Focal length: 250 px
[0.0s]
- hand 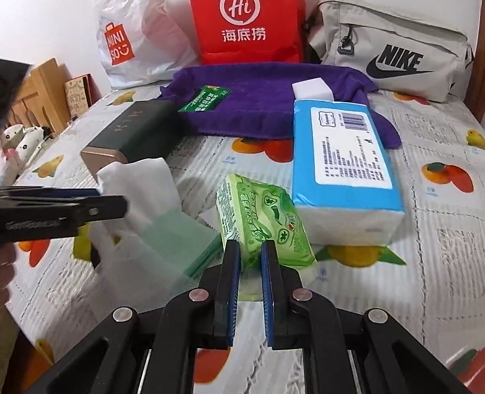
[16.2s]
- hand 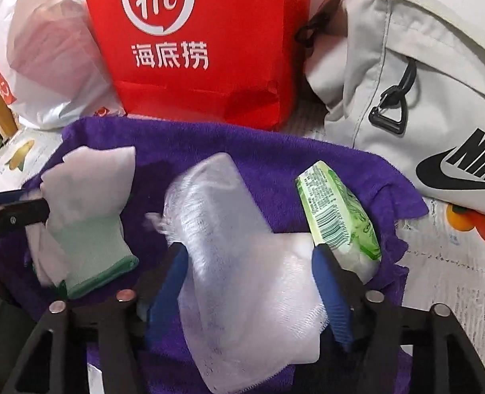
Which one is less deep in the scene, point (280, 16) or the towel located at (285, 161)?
point (280, 16)
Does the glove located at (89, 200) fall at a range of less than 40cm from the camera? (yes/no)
yes
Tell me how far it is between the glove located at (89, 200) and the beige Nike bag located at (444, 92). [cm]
29.4cm
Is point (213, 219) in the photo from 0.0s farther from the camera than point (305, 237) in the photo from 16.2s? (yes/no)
yes
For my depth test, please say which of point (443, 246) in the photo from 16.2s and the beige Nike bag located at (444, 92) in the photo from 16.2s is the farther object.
point (443, 246) in the photo from 16.2s
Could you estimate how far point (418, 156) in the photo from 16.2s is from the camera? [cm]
16.8cm
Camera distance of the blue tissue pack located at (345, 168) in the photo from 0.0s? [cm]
18.3cm
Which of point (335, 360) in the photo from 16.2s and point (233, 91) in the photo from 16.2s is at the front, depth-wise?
point (335, 360) in the photo from 16.2s
